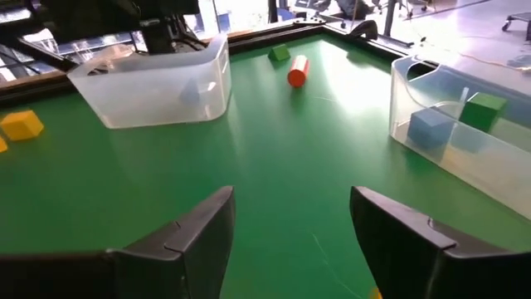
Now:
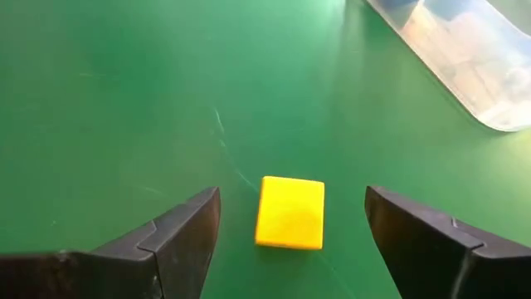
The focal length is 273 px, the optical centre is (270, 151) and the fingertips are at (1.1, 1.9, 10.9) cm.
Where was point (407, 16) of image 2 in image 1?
[442, 153]
